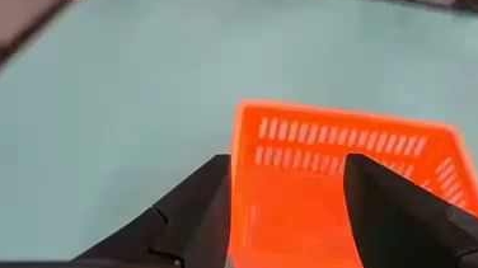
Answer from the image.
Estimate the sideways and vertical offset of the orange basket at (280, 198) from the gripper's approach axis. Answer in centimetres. right: 0.4 / down: 10.5
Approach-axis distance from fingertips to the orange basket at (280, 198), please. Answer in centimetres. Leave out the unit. 15.0
